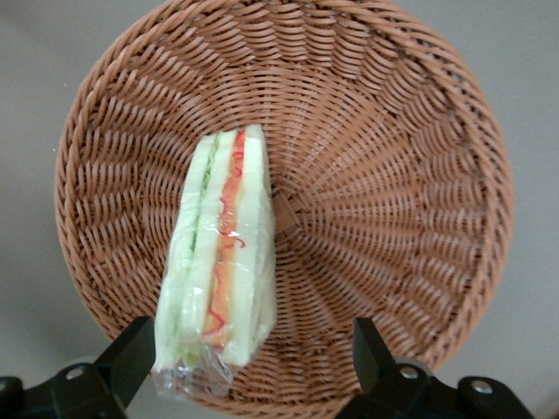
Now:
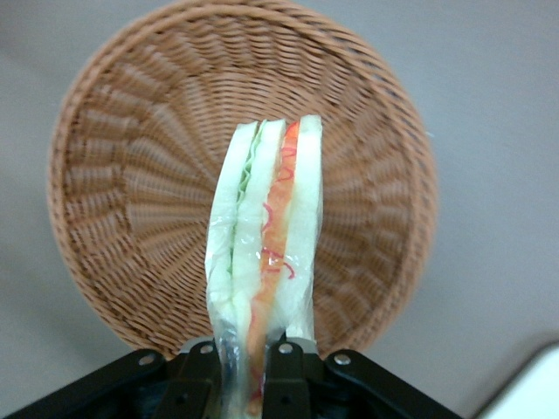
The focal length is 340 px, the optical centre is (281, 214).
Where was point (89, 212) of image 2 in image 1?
[100, 214]
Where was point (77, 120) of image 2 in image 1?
[96, 109]
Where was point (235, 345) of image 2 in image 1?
moved
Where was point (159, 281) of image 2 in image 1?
hidden
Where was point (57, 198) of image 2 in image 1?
[65, 197]
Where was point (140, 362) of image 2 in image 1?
on the gripper
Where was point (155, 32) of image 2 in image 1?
[200, 13]
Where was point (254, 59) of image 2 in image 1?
[306, 54]
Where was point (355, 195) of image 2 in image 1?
[403, 217]
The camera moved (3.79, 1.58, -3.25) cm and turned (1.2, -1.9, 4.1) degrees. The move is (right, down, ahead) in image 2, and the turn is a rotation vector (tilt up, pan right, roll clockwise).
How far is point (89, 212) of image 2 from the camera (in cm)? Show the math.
In image 1: (100, 214)
Lens distortion: small
With the camera's turn undone = (100, 214) rotated by (-1.2, 1.9, -4.1) degrees = (115, 233)
Disparity in x = 115 - 89 = 26 px
Pixels from centre = 115 - 281 = -166 px
Depth = (focal length * move right - pixels from centre * move ahead) / disparity = (340 * 3.79 - (-166) * (-3.25)) / 26 = (1288.6 - 539.5) / 26 = 749.1 / 26 = 28.8 cm
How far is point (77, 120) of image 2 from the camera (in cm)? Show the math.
In image 1: (96, 109)
Lens distortion: small
With the camera's turn undone = (96, 109) rotated by (-1.2, 1.9, -4.1) degrees = (105, 131)
Disparity in x = 105 - 77 = 28 px
Pixels from centre = 105 - 281 = -176 px
Depth = (focal length * move right - pixels from centre * move ahead) / disparity = (340 * 3.79 - (-176) * (-3.25)) / 28 = (1288.6 - 572) / 28 = 716.6 / 28 = 25.6 cm
